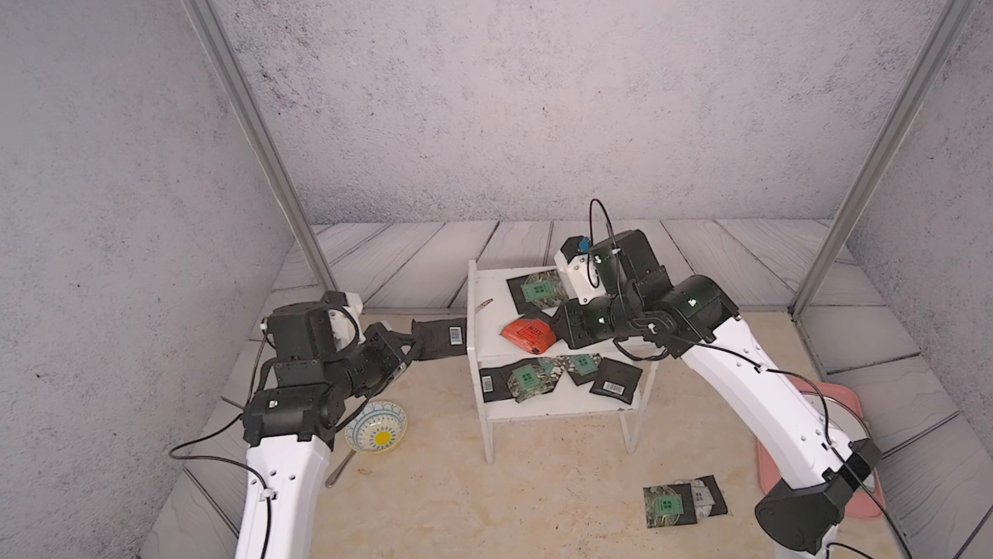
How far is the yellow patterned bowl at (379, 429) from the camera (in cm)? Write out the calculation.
Opposite edges: (358, 450), (400, 408)
Actual size ≈ 11.6 cm
Apparent size = √((400 - 358)² + (450 - 408)²) = 59 px
Focal length ≈ 480 px
Depth = focal length × actual size / apparent size = 480 × 11.6 / 59 = 94.4 cm
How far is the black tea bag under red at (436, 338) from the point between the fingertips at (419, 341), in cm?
2.5
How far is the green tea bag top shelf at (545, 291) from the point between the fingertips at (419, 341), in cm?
21.8
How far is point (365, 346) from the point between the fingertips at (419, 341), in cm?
10.9
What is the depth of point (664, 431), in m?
1.015
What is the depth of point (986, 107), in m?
0.737
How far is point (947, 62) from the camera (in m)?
0.807
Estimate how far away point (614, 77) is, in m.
0.860
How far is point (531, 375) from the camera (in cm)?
89.2
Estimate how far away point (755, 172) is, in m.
0.996
